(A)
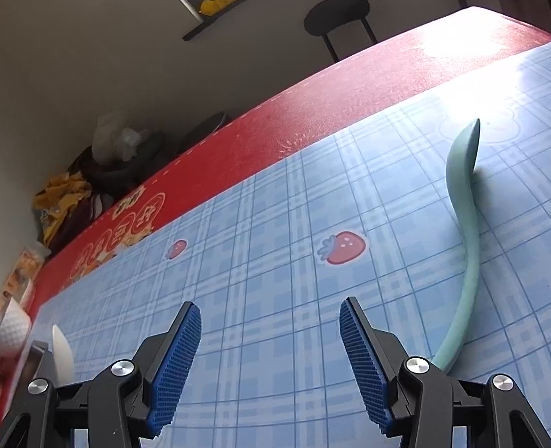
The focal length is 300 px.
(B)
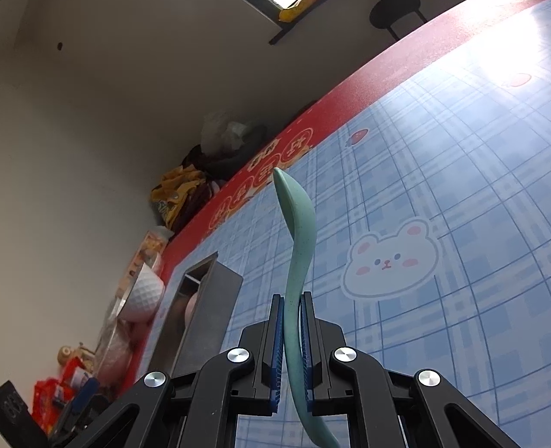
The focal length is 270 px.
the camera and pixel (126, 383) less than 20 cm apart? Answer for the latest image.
No.

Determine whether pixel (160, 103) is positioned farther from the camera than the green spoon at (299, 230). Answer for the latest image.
Yes.

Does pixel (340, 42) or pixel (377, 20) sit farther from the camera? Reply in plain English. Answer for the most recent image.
Of the pair pixel (340, 42) and pixel (377, 20), the one farther out is pixel (340, 42).

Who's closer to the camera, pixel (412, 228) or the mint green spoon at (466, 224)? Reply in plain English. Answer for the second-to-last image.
Of pixel (412, 228) and the mint green spoon at (466, 224), the lower depth value goes to the mint green spoon at (466, 224).

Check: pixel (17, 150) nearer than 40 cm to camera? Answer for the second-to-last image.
No.

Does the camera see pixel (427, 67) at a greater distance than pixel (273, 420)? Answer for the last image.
Yes.

